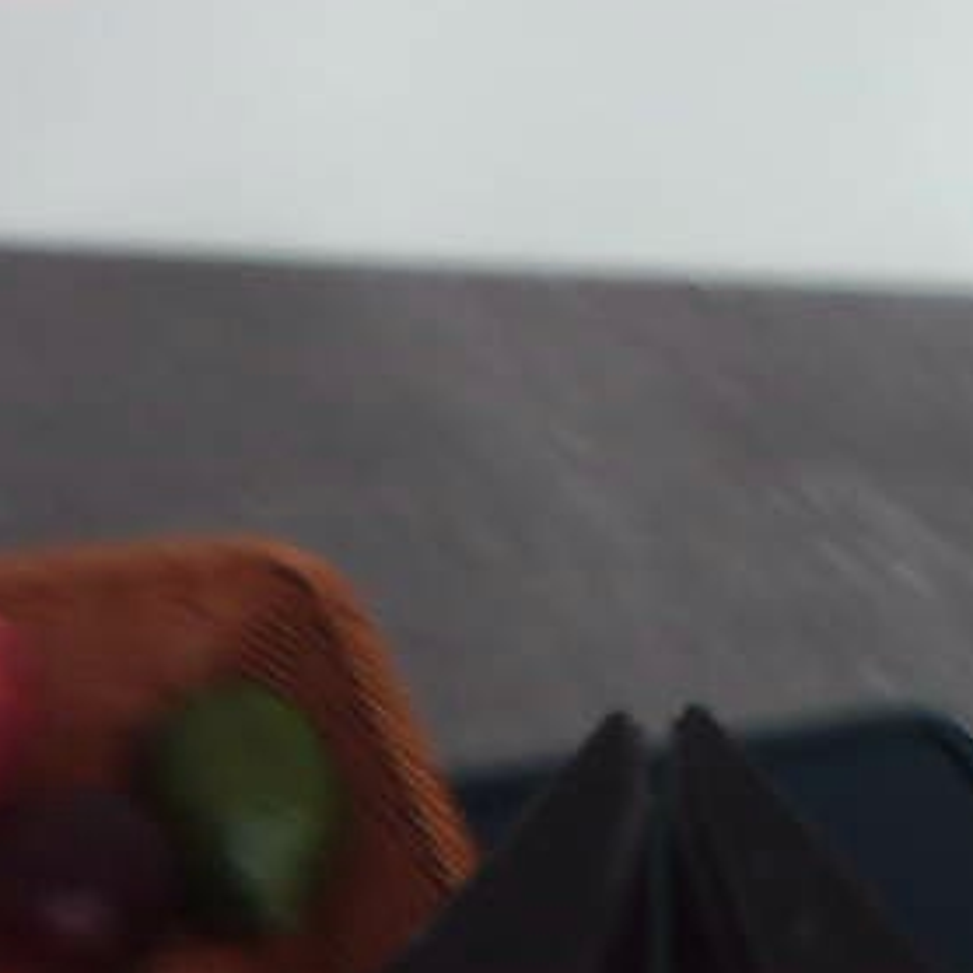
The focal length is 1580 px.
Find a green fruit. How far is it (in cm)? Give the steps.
Location: (239, 778)
Endpoints: (203, 689), (298, 923)
Size in the image = sqrt((298 - 203)^2 + (923 - 689)^2) = 253 px
Actual size: about 7.4 cm
Distance = focal length * actual size / size in the image = 1580 * 7.4 / 253 = 46.2 cm
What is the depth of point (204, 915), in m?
0.451
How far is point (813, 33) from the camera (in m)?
0.893
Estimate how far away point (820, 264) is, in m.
1.013
